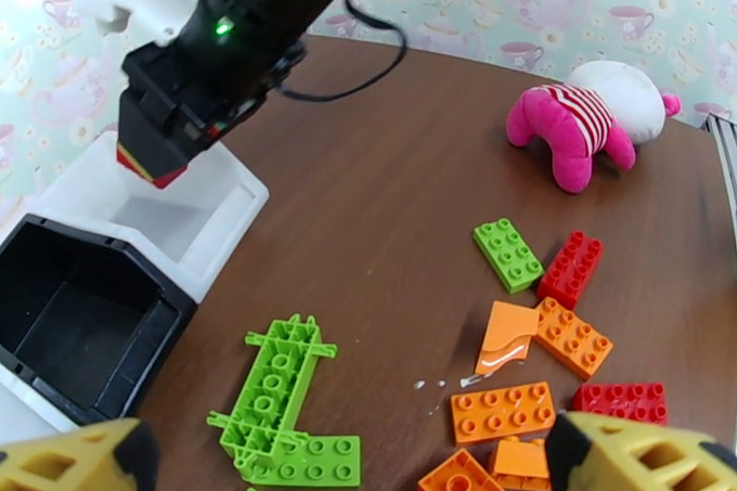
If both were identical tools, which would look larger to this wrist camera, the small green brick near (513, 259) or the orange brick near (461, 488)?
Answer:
the orange brick
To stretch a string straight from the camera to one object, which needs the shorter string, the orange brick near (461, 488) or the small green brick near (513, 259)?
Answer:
the orange brick
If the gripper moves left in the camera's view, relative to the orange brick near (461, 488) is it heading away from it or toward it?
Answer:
away from it
